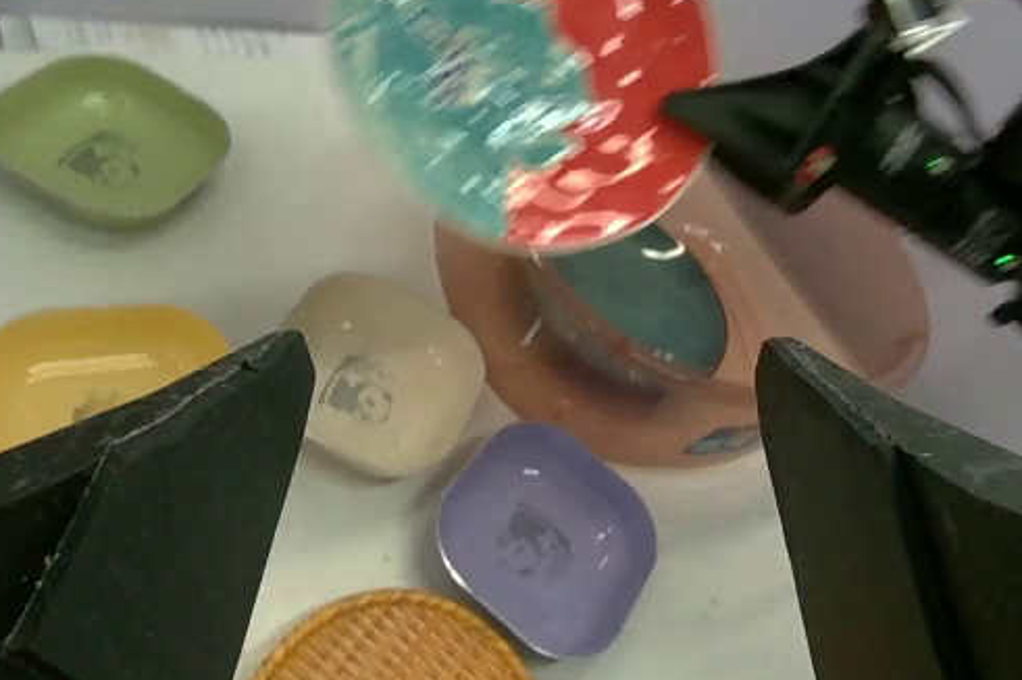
What would you say the width of the lavender plate at (544,533) is?
Something like 14.3 cm.
Along the viewing direction, how far away is the yellow plate at (59,367)?
48.8 cm, roughly.
